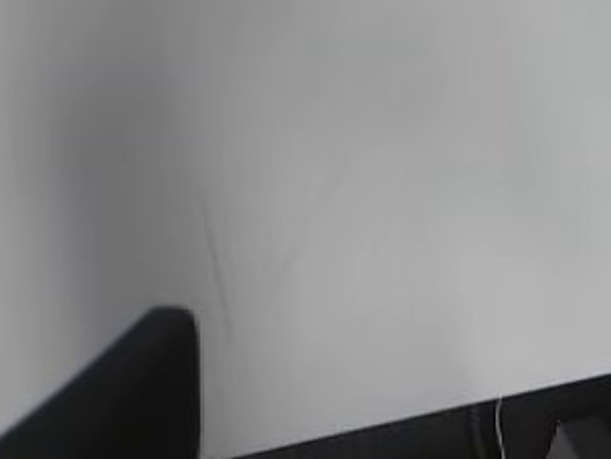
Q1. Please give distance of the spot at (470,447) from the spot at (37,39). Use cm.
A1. 85 cm

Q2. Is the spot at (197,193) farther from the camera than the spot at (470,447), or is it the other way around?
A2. The spot at (470,447)

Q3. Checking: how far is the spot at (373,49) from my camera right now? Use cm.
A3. 33 cm

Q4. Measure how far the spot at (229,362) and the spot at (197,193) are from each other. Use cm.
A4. 6 cm

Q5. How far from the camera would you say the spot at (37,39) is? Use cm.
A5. 34 cm

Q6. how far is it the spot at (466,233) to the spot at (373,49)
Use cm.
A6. 7 cm

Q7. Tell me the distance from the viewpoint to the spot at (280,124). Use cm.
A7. 34 cm

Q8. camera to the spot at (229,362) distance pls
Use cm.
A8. 34 cm

